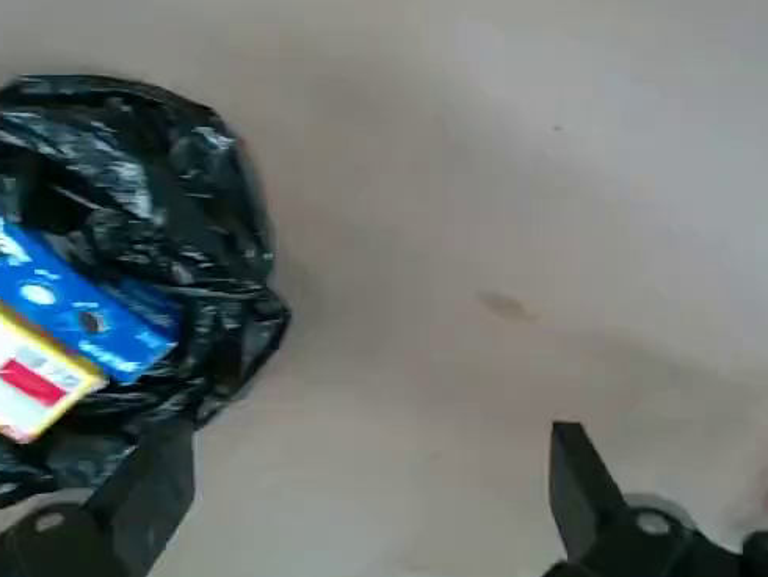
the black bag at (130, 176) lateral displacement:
left: 17.7 cm
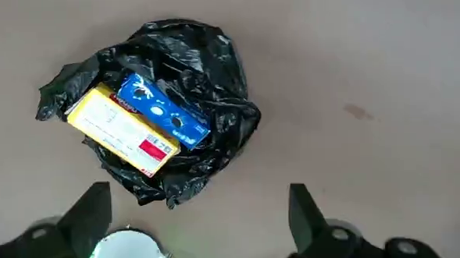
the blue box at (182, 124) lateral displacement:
left: 6.4 cm
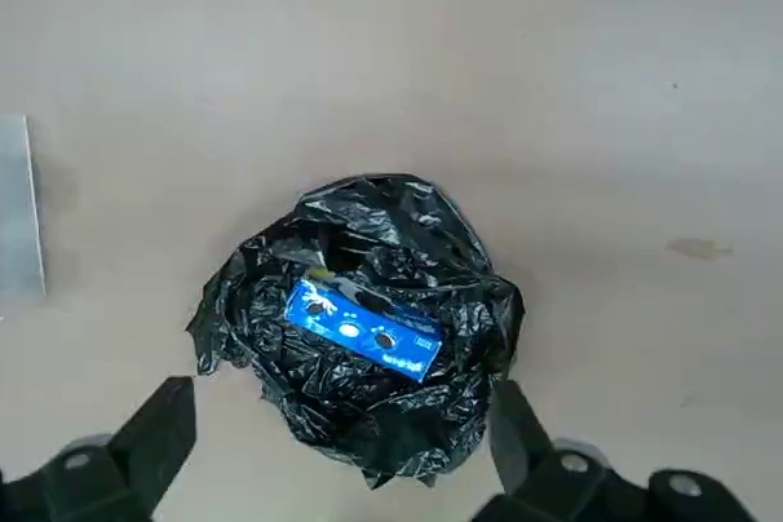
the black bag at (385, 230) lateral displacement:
right: 1.6 cm
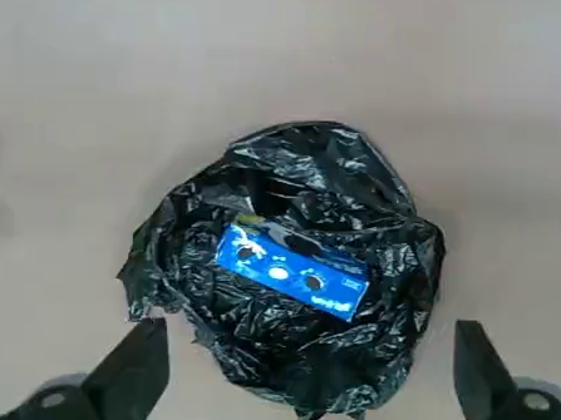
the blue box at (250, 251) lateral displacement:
left: 10.1 cm
